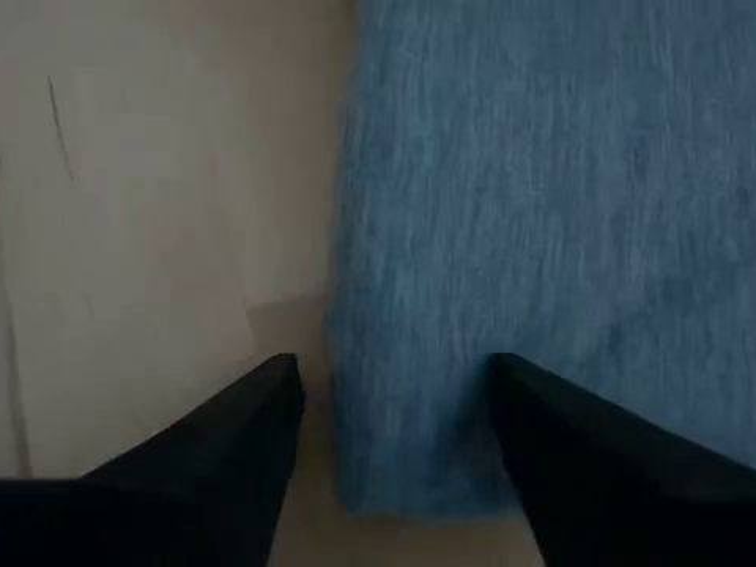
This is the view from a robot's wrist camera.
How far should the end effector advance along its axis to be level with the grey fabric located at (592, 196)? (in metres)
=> approximately 0.029 metres
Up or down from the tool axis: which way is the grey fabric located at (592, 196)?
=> up
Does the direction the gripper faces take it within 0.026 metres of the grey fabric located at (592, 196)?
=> no
